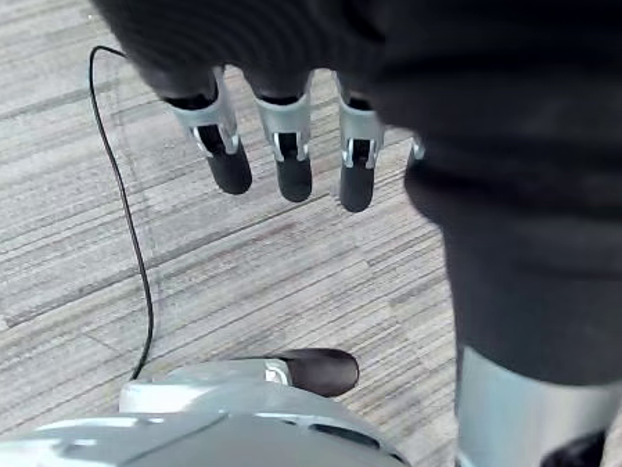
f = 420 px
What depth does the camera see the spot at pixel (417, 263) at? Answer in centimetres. 62.7
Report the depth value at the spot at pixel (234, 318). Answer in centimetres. 58.1
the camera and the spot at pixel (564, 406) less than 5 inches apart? yes
